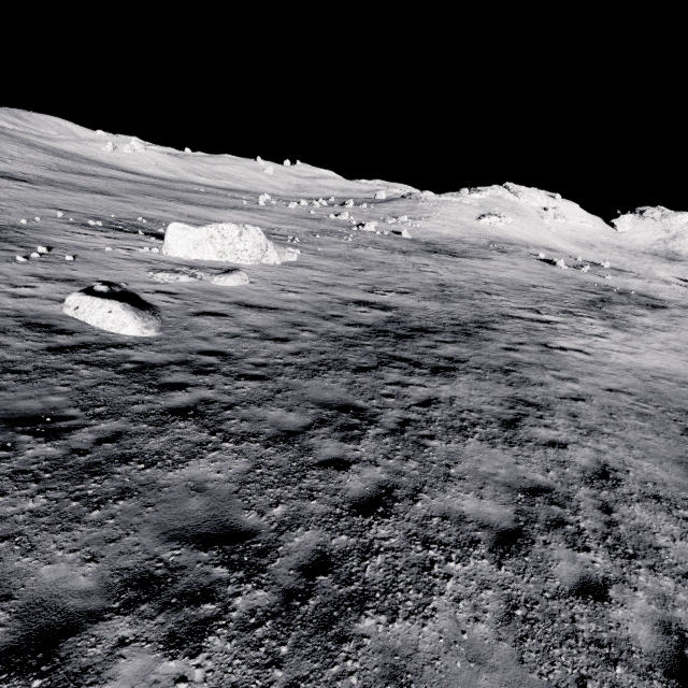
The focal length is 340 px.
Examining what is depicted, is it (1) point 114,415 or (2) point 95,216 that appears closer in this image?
(1) point 114,415

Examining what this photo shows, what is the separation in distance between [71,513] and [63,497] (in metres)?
0.35

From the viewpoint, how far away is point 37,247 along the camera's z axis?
15.3 m

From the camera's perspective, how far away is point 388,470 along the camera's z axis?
6.40 meters

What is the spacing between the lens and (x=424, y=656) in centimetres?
371

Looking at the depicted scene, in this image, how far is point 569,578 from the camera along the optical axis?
16.4 ft

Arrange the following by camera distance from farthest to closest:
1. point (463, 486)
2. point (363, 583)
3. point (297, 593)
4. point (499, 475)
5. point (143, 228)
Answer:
point (143, 228) > point (499, 475) > point (463, 486) > point (363, 583) > point (297, 593)

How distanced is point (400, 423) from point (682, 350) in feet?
74.7

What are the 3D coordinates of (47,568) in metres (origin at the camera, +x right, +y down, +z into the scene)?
(-3.29, 2.49, 3.82)

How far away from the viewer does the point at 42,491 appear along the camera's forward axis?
4.70 metres

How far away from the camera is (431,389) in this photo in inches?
392

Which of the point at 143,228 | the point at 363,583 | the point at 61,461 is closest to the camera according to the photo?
the point at 363,583

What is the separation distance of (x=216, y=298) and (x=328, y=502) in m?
10.7

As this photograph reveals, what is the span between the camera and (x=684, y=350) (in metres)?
20.7

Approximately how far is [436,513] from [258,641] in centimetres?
320

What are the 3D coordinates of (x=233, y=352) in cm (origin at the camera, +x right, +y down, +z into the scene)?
(-316, 23, 986)

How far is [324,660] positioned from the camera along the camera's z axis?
3.51 meters

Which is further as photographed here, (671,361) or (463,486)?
(671,361)

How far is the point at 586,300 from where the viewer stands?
97.3ft

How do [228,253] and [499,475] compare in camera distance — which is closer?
[499,475]

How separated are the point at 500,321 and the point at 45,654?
65.8 feet

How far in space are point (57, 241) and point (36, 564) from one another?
18318 millimetres

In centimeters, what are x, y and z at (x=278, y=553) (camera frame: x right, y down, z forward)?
(-85, 274, 450)
